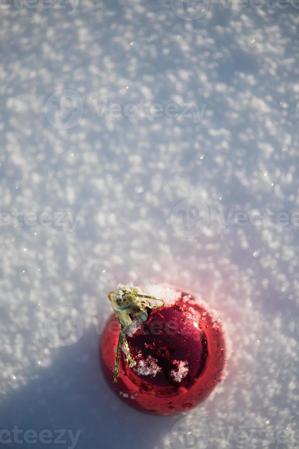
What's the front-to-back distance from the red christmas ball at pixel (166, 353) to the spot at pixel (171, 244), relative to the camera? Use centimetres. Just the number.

4.0

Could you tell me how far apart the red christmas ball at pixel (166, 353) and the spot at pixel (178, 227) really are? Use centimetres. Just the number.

7.2

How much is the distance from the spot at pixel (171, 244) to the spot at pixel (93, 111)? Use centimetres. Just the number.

8.7

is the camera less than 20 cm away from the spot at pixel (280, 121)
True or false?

False

